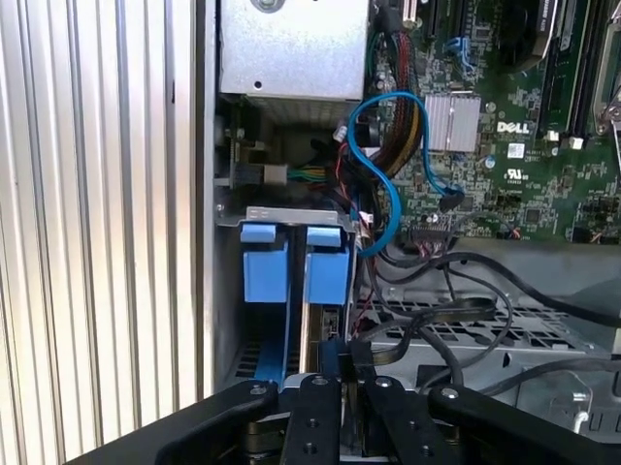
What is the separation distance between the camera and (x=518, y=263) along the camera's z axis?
34.1 cm

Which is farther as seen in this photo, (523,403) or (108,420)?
(108,420)

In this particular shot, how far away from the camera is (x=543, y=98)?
30.0 cm

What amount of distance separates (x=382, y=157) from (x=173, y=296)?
0.234 m

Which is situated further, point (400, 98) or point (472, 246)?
point (472, 246)

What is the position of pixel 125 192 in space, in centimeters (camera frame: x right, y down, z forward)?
(-16.6, -4.0, 34.0)

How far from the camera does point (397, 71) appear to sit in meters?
0.237

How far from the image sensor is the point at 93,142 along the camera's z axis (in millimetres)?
332

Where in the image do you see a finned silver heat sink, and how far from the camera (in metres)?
(451, 120), 0.300 metres

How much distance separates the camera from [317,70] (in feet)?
0.541

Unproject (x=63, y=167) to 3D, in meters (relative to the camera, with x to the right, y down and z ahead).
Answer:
(-0.219, -0.062, 0.335)

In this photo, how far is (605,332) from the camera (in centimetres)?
26.3

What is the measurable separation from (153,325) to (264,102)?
26.8 cm

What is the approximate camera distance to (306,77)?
0.165 metres

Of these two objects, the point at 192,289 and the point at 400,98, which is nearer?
the point at 400,98

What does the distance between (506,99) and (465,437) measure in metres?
0.285

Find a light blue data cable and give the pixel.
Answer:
(395, 204)

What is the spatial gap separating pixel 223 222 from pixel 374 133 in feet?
0.470

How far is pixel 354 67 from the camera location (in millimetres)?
165
